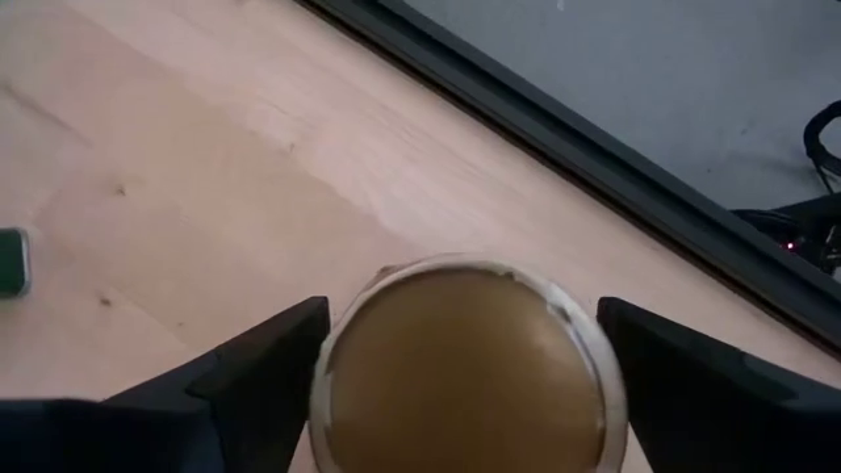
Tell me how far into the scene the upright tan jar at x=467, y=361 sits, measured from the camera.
7.2 centimetres.
